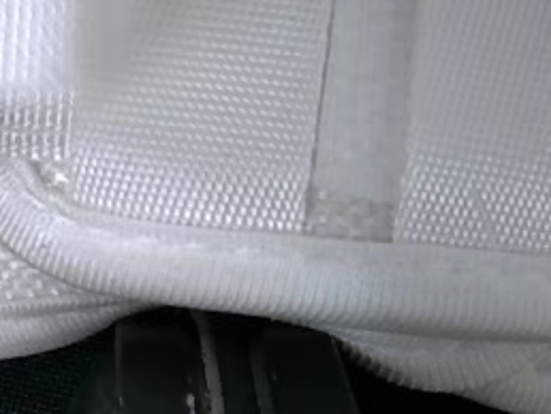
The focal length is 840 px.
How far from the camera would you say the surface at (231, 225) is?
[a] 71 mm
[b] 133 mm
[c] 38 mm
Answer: a
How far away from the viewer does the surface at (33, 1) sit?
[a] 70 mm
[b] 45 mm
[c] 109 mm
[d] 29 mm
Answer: a
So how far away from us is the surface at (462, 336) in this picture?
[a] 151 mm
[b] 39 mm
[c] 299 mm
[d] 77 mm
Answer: d
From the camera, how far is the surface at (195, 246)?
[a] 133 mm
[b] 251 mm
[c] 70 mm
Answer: c
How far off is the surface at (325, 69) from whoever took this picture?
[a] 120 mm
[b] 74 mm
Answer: b
